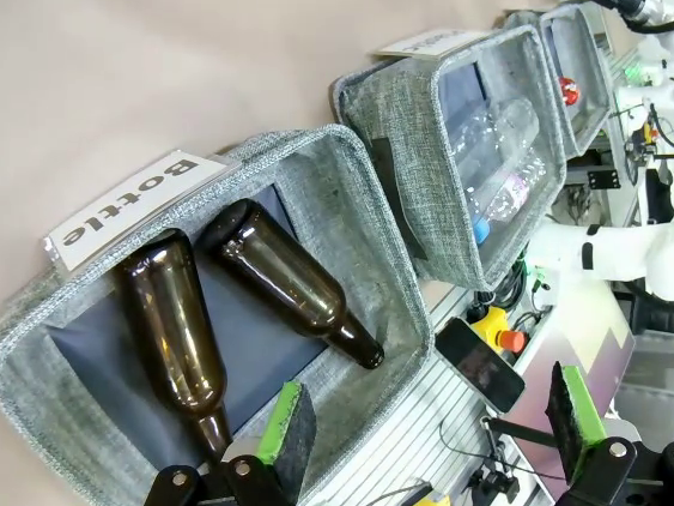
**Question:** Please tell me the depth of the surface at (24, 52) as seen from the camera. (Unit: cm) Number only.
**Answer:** 22

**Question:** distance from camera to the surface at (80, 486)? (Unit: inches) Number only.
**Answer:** 7

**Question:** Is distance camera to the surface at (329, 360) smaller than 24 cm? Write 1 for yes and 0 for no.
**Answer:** 0

